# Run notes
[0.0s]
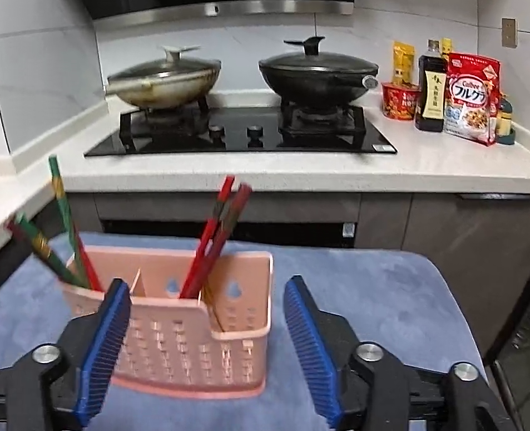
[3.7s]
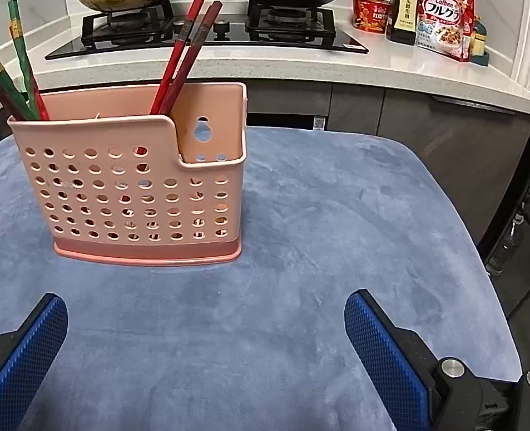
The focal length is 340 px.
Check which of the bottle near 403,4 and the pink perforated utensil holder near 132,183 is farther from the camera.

the bottle

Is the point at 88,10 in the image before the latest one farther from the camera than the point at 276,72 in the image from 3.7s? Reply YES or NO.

YES

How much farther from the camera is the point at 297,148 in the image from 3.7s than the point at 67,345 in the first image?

402 millimeters

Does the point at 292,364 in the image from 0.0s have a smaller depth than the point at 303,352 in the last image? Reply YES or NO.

NO

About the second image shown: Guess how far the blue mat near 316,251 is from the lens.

332 millimeters

